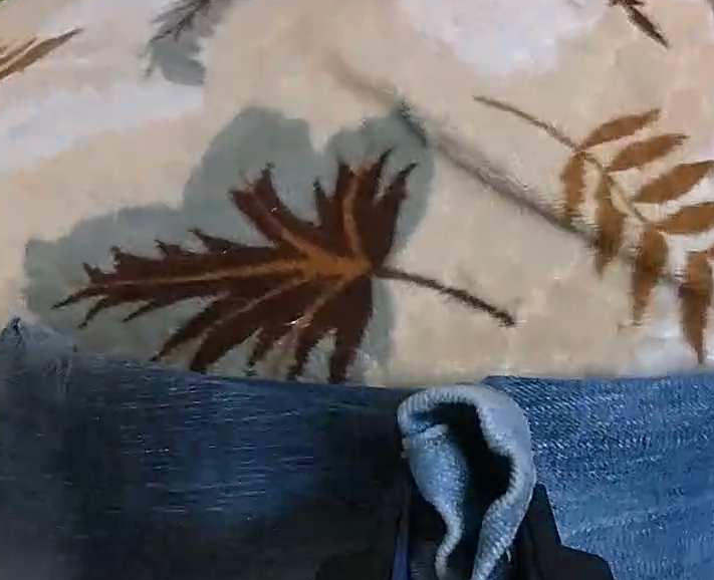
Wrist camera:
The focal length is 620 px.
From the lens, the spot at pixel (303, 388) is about 141 mm away.
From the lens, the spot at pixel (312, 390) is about 141 mm away.
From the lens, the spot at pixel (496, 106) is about 227 mm away.
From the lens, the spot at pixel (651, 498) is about 118 mm away.
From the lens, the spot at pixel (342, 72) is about 231 mm away.
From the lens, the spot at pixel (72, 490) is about 122 mm away.
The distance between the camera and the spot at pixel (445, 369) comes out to 179 mm.
